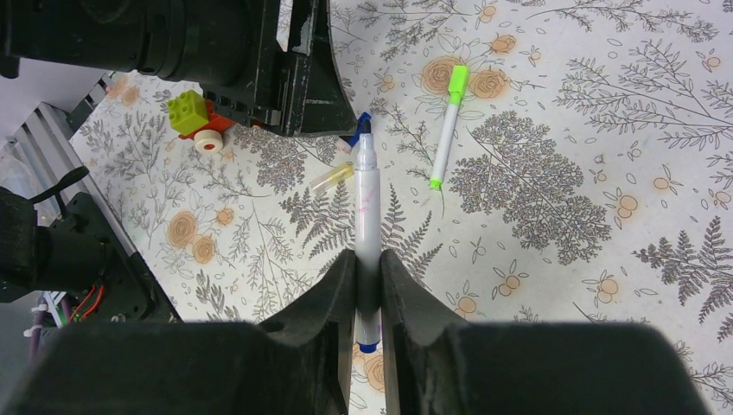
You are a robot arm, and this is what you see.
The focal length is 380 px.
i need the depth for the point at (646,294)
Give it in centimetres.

24.0cm

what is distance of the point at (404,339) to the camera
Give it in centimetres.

6.4cm

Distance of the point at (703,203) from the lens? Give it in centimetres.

24.2cm

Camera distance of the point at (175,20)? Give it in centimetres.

18.4cm

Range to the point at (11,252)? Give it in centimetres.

30.7cm

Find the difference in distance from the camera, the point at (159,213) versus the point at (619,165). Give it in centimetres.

14.3cm

